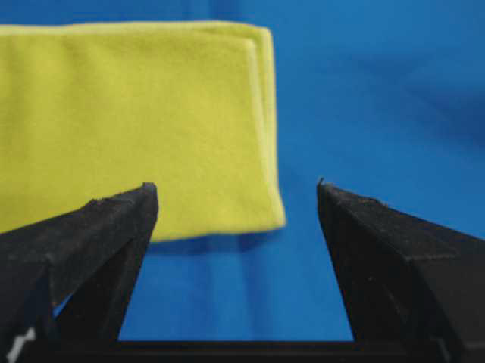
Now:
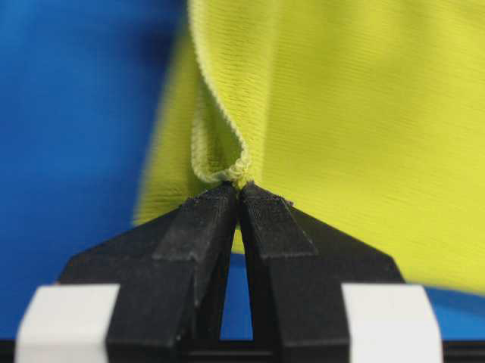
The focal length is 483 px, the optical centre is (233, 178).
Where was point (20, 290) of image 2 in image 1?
out of view
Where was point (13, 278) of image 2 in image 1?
out of view
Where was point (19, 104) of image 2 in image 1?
out of view
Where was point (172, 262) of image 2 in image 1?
on the gripper
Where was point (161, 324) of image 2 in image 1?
on the gripper
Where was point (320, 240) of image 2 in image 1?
on the gripper
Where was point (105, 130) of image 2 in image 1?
out of view
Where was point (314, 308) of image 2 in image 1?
on the gripper
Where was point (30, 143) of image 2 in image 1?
out of view
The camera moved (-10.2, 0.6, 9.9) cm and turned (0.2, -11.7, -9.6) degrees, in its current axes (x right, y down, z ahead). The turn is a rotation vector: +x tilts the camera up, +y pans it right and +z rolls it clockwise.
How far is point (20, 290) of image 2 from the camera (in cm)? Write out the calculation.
In image 1: out of view, so can't triangulate
Depth by eye ≈ 17.3 cm
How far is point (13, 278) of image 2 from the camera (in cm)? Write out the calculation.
In image 1: out of view, so can't triangulate
Depth by eye ≈ 17.4 cm
